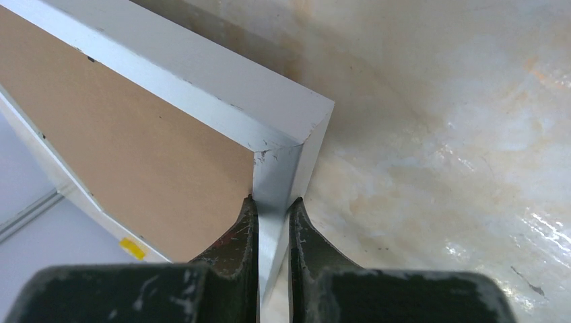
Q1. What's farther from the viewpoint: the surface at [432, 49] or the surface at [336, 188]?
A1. Between the surface at [432, 49] and the surface at [336, 188], the greater distance from the camera belongs to the surface at [336, 188].

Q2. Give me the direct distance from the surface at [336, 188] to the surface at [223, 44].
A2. The distance from the surface at [336, 188] to the surface at [223, 44] is 103 mm.

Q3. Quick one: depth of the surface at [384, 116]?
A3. The surface at [384, 116] has a depth from the camera of 128 mm.

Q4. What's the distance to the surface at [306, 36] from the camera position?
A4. Seen from the camera, the surface at [306, 36] lies at a depth of 122 mm.

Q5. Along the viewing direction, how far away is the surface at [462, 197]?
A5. The surface at [462, 197] sits 133 mm from the camera.

